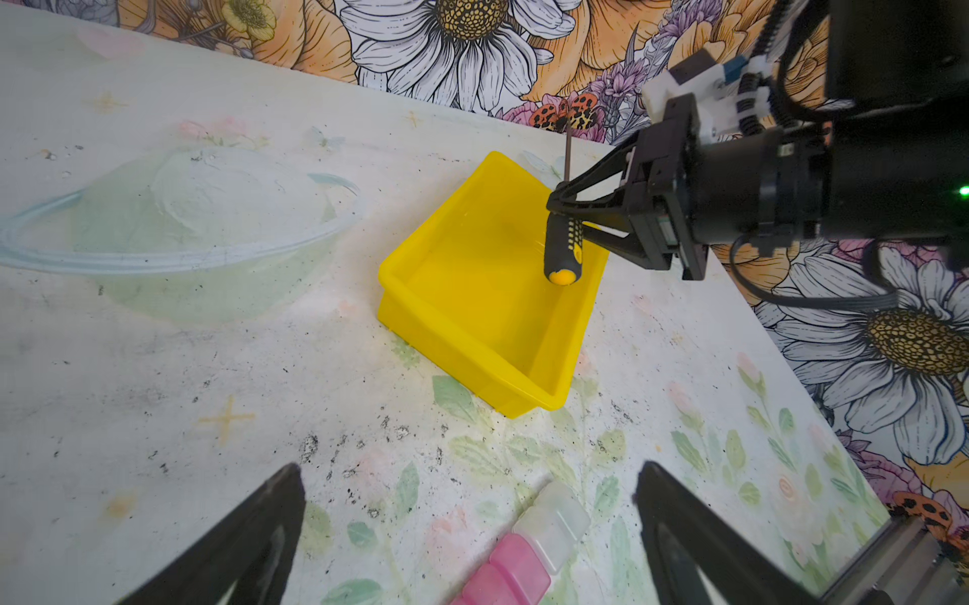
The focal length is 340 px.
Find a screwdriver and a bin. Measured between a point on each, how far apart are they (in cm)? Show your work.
Screwdriver: pixel (561, 245), depth: about 24.6 cm
Bin: pixel (471, 362), depth: about 25.7 cm
Gap in the image plane: about 10.5 cm
Depth gap = 25.7 - 24.6 = 1.1 cm
Total distance = sqrt(gap in the image plane^2 + depth gap^2) = sqrt(10.5^2 + 1.1^2) = 10.6 cm
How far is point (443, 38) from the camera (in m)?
0.48
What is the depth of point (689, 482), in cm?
35.6
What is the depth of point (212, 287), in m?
0.28
